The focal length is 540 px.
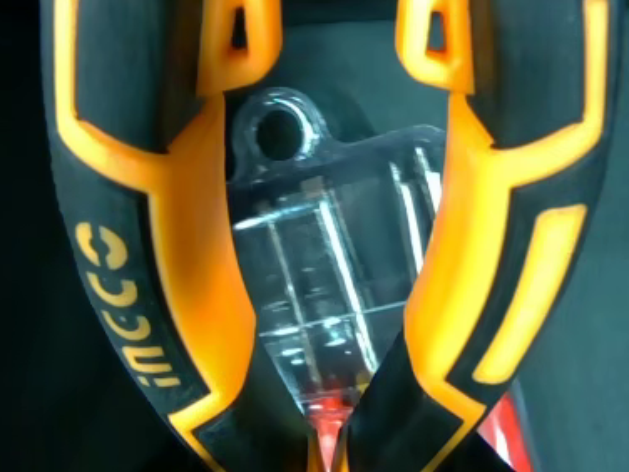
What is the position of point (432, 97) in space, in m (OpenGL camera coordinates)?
(0.027, 0.031, -0.122)

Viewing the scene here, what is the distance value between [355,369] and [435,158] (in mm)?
59

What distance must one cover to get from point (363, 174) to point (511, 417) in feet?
0.241

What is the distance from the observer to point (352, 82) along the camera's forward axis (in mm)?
126

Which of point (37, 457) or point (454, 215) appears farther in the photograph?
point (37, 457)

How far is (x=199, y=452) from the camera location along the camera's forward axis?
6.5 cm

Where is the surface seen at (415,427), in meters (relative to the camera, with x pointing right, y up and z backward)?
(0.012, -0.022, -0.062)

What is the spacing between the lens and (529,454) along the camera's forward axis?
0.141 meters

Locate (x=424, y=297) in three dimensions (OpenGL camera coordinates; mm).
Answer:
(13, -7, -62)

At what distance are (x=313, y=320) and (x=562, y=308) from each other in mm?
62

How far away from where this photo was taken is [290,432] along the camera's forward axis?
7.1 cm

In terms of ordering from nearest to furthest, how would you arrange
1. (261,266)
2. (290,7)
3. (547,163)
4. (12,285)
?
1. (547,163)
2. (12,285)
3. (290,7)
4. (261,266)

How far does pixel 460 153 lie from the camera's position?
54 mm

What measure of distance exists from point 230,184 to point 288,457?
0.081 meters

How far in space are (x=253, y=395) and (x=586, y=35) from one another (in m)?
0.051

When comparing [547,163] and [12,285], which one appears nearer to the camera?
[547,163]

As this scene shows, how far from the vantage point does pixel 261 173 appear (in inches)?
5.35

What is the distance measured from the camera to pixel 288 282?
0.142 m

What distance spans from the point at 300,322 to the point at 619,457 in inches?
3.52

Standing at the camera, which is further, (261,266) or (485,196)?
(261,266)

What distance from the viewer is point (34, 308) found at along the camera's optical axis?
88 mm

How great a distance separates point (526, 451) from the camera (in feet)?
0.463

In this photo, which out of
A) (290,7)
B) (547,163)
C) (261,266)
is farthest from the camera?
(261,266)
